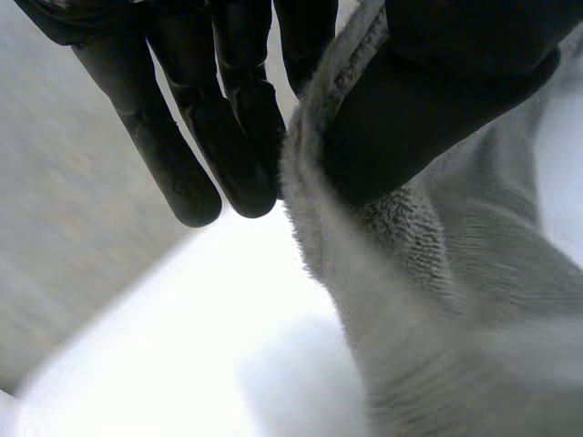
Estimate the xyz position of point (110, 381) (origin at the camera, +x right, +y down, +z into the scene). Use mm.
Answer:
(-245, 217, 478)

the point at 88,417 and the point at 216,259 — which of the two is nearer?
the point at 88,417

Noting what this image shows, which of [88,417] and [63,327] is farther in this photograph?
[63,327]

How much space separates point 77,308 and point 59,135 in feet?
0.979

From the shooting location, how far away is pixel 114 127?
1.973 ft

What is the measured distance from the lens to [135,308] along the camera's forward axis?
60.0 cm

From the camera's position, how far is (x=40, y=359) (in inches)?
24.14

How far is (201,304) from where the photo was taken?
0.527m

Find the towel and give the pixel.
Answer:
[428,272]

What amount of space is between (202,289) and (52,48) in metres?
0.432

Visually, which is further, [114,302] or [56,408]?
[114,302]

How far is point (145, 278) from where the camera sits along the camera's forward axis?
664mm

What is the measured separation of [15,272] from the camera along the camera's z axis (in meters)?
0.571

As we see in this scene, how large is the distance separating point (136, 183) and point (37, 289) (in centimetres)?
23.7

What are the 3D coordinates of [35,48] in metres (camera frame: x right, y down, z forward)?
(-0.383, -0.258, 0.527)

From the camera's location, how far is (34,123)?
54.5cm

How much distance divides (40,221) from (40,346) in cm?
22.0

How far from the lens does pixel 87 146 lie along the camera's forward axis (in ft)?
1.926
